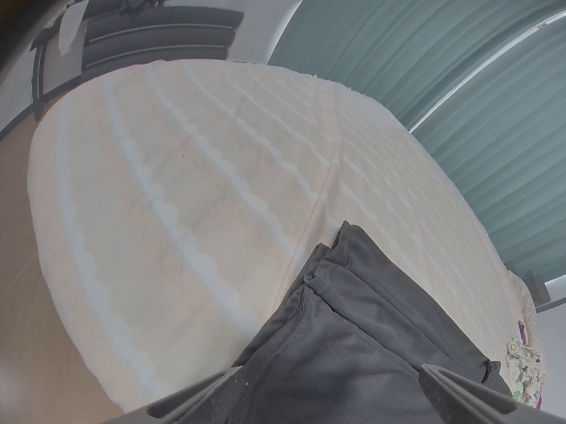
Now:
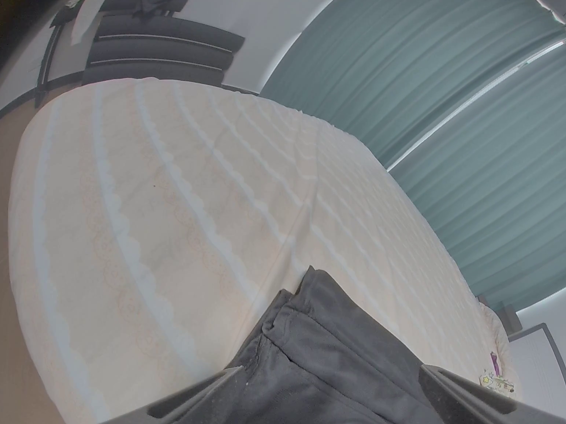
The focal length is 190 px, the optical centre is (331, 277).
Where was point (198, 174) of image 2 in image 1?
[224, 141]
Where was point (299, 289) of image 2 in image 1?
[336, 243]
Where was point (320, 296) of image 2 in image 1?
[356, 249]
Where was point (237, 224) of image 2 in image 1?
[269, 184]
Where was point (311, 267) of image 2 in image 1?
[345, 222]
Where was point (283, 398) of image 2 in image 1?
[327, 347]
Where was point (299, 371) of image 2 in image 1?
[341, 319]
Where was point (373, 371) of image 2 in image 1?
[409, 325]
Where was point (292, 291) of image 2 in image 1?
[329, 245]
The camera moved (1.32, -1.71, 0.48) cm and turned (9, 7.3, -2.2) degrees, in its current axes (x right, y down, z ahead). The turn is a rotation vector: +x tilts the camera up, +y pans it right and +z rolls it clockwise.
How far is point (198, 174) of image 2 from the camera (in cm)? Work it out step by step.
In image 1: (224, 141)
Lens distortion: too large to triangulate
Depth by eye ~ 18.0 cm
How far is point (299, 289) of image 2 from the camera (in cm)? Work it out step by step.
In image 1: (336, 243)
Lens distortion: small
Without the rotation = (336, 243) rotated by (-9, -7.3, 2.2) degrees = (313, 273)
Shift in y = 273 - 289 = -16 px
Pixels from centre = 273 - 277 = -4 px
Depth = (focal length * move down - pixels from centre * move ahead) / shift = (190 * (-1.71) - (-4) * 0.48) / (-16) = (-324.9 - (-1.92)) / (-16) = -322.98 / (-16) = 20.2 cm
